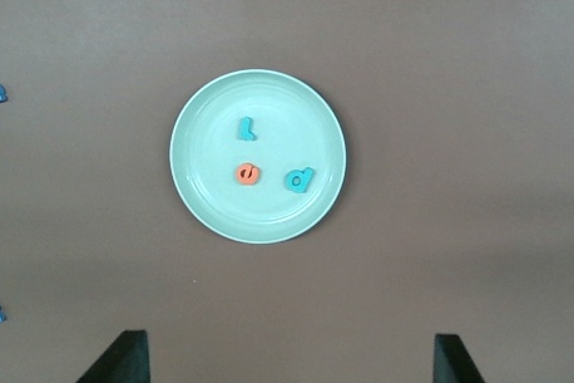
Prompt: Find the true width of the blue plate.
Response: 7.8 inches.

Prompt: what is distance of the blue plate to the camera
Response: 22.1 inches.

